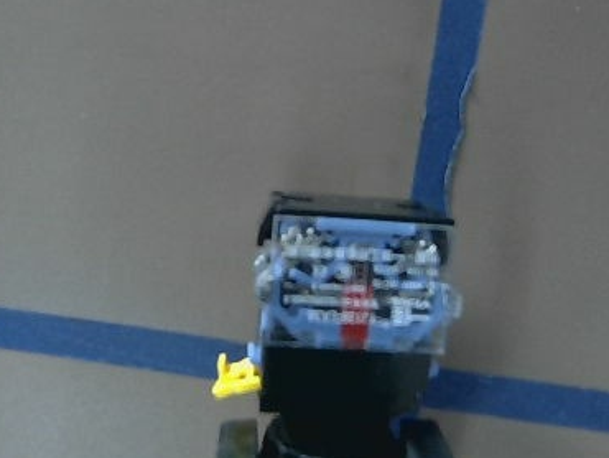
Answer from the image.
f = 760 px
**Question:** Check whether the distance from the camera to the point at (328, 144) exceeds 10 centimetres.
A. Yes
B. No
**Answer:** A.

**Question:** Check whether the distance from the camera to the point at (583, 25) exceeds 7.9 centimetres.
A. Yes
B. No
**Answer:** A.

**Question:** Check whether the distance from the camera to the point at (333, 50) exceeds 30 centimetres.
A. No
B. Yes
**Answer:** A.

